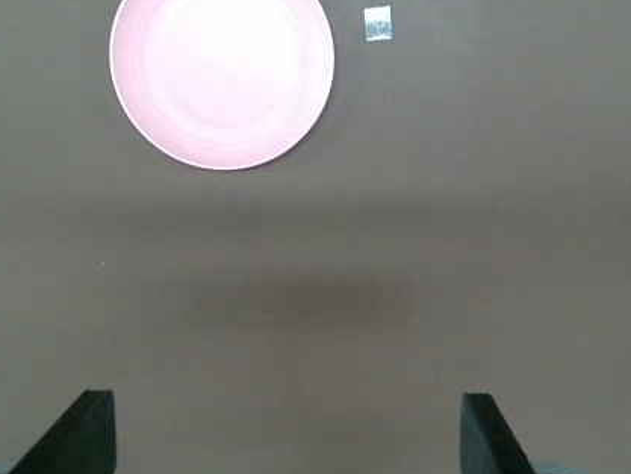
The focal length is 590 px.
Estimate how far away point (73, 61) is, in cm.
54.1
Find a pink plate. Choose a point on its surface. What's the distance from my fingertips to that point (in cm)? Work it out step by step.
Where the fingertips would meet: pixel (290, 405), depth ≈ 16.4 cm
Pink plate: pixel (223, 59), depth ≈ 53.9 cm
Ahead = object depth − fingertip depth = 53.9 − 16.4 = 37.5 cm
Right of the fingertips ≈ -8.5 cm
Down from the fingertips ≈ -17.6 cm
Total distance = √(ahead² + right² + down²) = √(37.5² + (-8.5)² + (-17.6)²) = 42.3 cm
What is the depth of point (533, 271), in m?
0.585
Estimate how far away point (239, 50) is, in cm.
53.8
